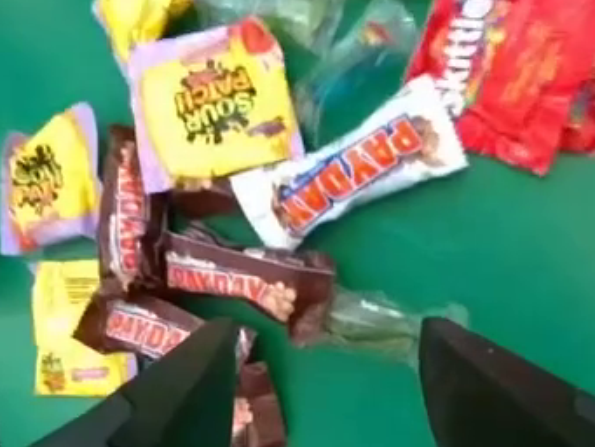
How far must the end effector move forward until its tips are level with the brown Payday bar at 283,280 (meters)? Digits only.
0.132
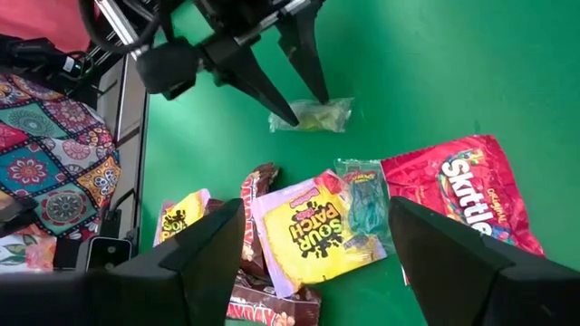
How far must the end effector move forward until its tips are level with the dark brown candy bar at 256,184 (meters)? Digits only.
0.131
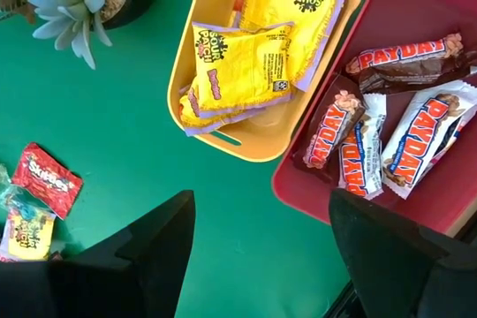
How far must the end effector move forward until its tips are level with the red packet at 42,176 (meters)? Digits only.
0.235
